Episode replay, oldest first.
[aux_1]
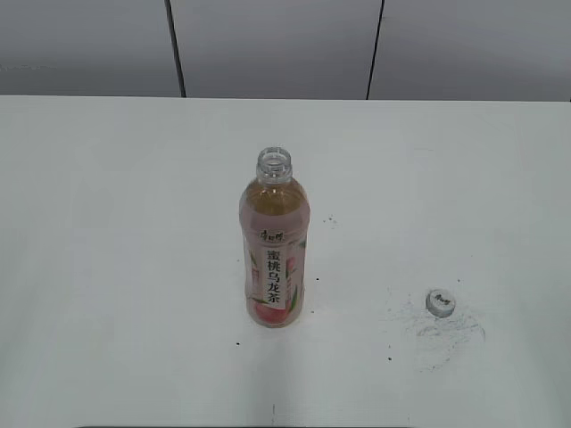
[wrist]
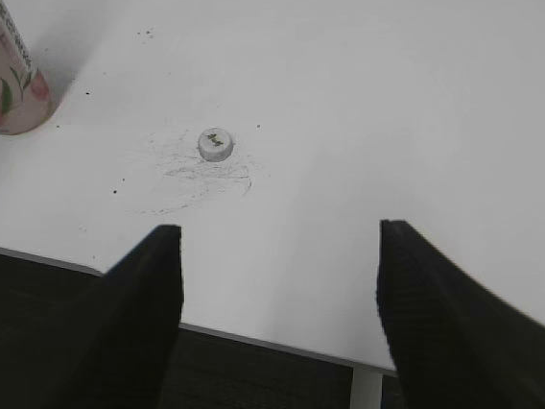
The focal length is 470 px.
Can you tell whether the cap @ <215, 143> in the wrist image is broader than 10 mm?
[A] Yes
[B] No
[A] Yes
